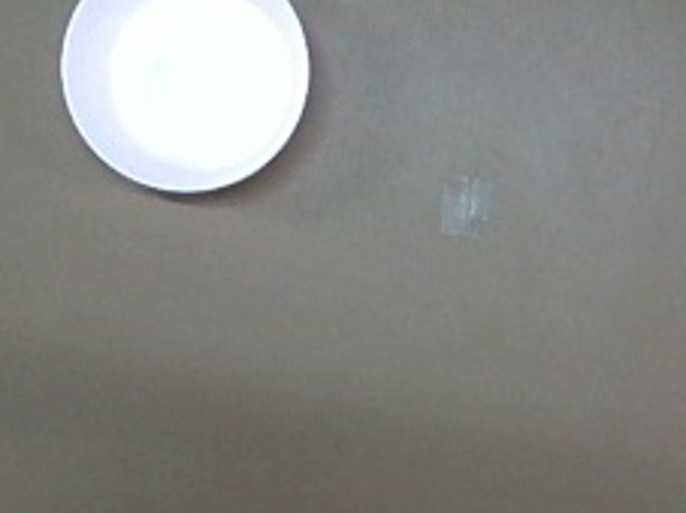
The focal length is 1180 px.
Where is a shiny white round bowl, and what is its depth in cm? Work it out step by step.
Position in the image: (185, 55)
Edges: (61, 69), (306, 69)
Size in the image = 306 − 61 = 245 px
Physical size ≈ 12.3 cm
Depth = focal length × physical size / size in the image = 1180 × 12.3 / 245 = 59.2 cm
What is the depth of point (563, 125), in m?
0.61
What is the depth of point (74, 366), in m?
0.61
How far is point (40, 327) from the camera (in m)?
0.61
